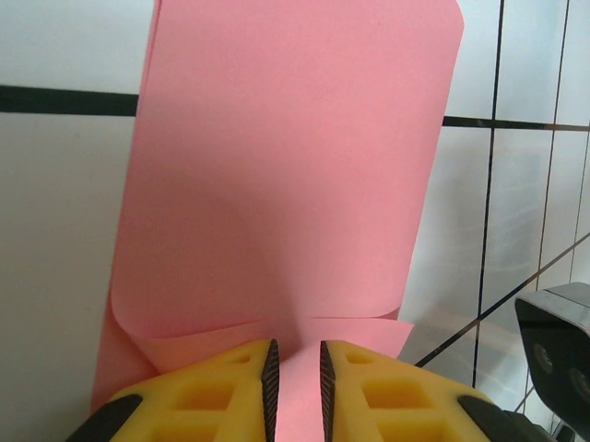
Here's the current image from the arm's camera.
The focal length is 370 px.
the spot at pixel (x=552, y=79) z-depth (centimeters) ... 22.1
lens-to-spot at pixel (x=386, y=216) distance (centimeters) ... 12.3
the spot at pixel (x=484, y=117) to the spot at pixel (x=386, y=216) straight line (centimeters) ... 8.3
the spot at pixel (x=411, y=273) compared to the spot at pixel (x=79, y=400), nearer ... spot at pixel (x=79, y=400)
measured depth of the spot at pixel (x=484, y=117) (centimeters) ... 16.4
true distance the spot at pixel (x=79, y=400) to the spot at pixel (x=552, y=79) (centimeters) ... 27.8
